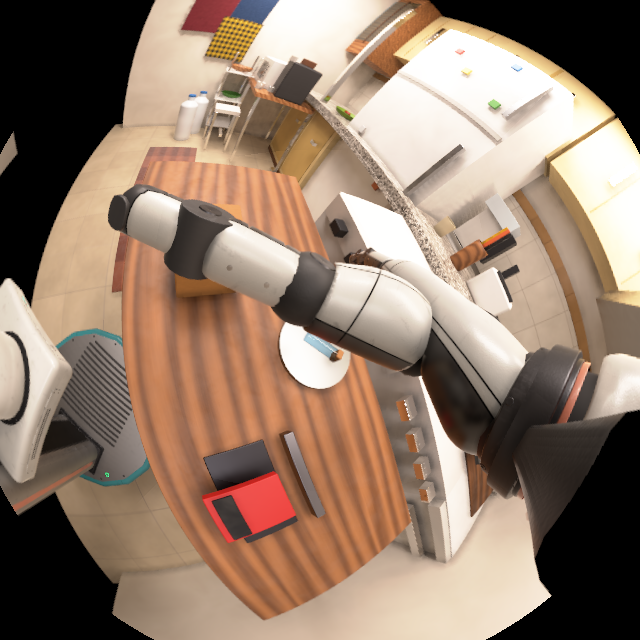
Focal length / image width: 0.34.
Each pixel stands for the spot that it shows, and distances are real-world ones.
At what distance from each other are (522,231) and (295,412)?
1.666 metres

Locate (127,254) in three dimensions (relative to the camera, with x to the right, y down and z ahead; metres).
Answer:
(-0.375, -0.128, 0.292)

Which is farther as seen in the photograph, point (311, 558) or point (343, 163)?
point (343, 163)

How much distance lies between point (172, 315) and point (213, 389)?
14.7 cm

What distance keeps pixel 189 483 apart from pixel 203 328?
0.887 ft

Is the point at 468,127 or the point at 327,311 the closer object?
the point at 327,311

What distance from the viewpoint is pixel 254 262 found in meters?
0.071

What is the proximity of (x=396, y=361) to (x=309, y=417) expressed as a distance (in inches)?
13.76

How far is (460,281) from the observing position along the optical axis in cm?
86.4

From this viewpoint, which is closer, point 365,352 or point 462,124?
point 365,352

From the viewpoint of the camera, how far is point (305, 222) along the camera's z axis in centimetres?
58.8

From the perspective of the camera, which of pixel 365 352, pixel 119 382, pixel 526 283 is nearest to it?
pixel 365 352

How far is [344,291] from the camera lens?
0.262 ft

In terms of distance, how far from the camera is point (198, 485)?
0.238m

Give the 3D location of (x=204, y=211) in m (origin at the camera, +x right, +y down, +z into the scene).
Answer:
(-0.040, -0.038, 0.062)

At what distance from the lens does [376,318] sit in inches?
3.22

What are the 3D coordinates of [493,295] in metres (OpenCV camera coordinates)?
(0.819, -0.116, 0.792)

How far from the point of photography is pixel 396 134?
0.861 metres

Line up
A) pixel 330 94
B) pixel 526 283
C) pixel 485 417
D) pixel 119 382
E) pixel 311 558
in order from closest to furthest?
pixel 485 417 < pixel 311 558 < pixel 119 382 < pixel 526 283 < pixel 330 94

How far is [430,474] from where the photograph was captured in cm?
47.2

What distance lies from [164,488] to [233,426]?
0.172 m

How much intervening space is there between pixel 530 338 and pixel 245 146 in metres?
3.172

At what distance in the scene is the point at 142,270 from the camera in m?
0.305
